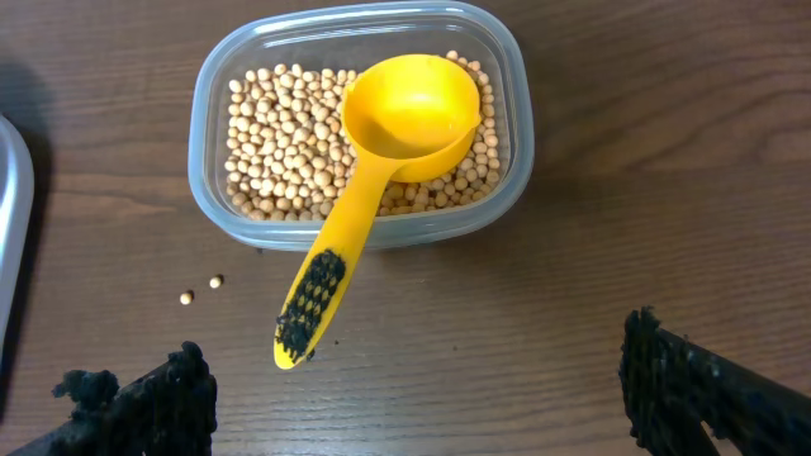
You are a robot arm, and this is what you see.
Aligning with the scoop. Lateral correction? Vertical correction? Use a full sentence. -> Lining the jaws up with the scoop requires a translation of 0.003 metres to the right and 0.034 metres up.
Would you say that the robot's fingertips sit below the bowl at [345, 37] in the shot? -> Yes.
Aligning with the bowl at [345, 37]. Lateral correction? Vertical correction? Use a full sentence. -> Lining the jaws up with the bowl at [345, 37] requires a translation of 0.030 metres to the left and 0.072 metres up.
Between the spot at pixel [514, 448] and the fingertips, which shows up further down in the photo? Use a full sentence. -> In the photo, the spot at pixel [514, 448] appears further down.
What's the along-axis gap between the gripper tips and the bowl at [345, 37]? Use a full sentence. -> Counting only the direction the gripper points, the bowl at [345, 37] is ahead of the jaw tips by 0.161 metres.
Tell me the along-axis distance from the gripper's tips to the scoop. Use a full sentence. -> Along where the gripper points, the separation between its tips and the scoop is 0.148 metres.
